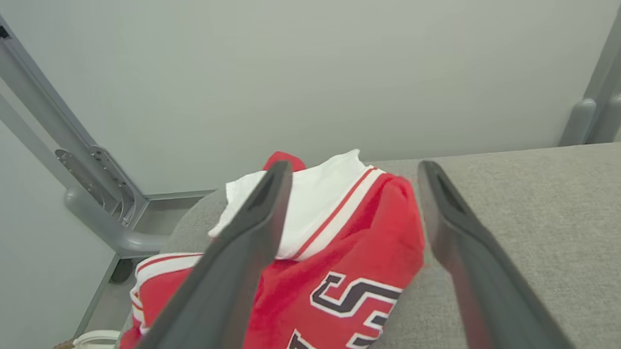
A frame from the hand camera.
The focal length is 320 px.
**Estimate the real-world distance between the point at (193, 154) and the garment at (340, 282). In meters, please. Number only.**
0.592

**Of the garment at (340, 282) and the point at (261, 111), which has the smaller depth?**
garment at (340, 282)

**How far from the point at (218, 89) is the point at (261, 111) (meters)? Number only.**
0.085

**Estimate the camera's range to the point at (169, 276). In meters, please. Number only.**
0.237

**Which is closest to the camera between the point at (193, 154) and the point at (301, 208)?**
point at (301, 208)

**Is it more than 0.42 m from the camera to the point at (400, 126)?**
Yes

**The point at (115, 284) is less than 1 m from camera, true?**
Yes

**Estimate how far from the lens the point at (218, 89) is. In meters, please. Number only.**
0.588

